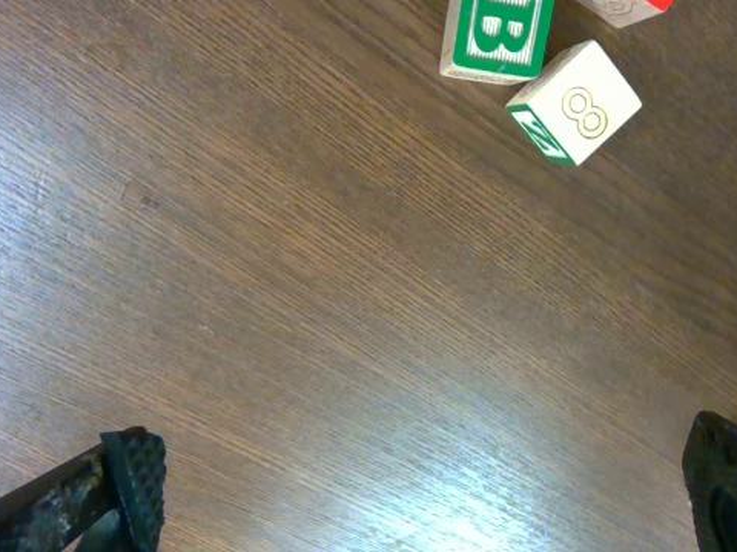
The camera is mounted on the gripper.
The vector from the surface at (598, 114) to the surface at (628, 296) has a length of four inches.
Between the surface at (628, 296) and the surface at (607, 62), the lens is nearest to the surface at (607, 62).
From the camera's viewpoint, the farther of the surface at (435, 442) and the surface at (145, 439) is the surface at (435, 442).
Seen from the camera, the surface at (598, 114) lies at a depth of six inches.
